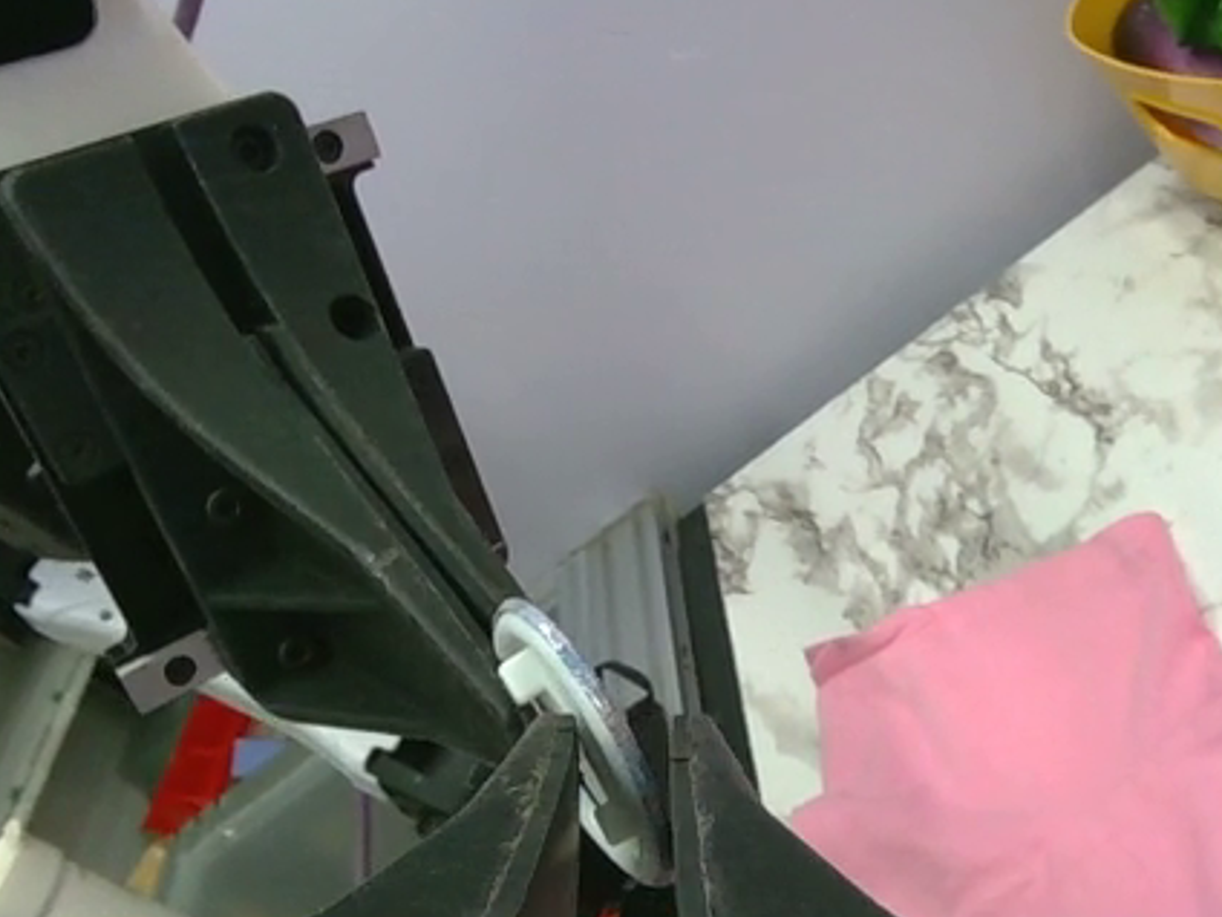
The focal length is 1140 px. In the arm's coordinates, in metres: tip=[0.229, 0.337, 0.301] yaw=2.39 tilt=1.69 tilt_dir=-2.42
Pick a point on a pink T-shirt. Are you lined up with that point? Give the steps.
Pink T-shirt: pixel (1053, 759)
Going straight down, the gripper lands at: (627, 741)
Error right in the image ≈ -0.020 m, after correcting for the viewing angle (in raw pixels, the point is right of the landing spot)
Error up in the image ≈ 0.192 m
Image right, in the arm's axes = (cos(yaw), sin(yaw)) = (cos(2.39), sin(2.39)) = (-0.731, 0.683)
Image up, in the arm's axes = (-sin(yaw), cos(yaw)) = (-0.683, -0.731)
Move = error right × image right + error up × image up = -0.020 × (-0.731, 0.683) + 0.192 × (-0.683, -0.731) = (-0.117, -0.154) m
New position = tip + move = (0.229, 0.337) + (-0.117, -0.154) = (0.112, 0.183) m
Distance to move = √((-0.117)² + (-0.154)²) = 0.193 m
Lined up (within 0.02 m)? 0.193 ≥ 0.02, so no
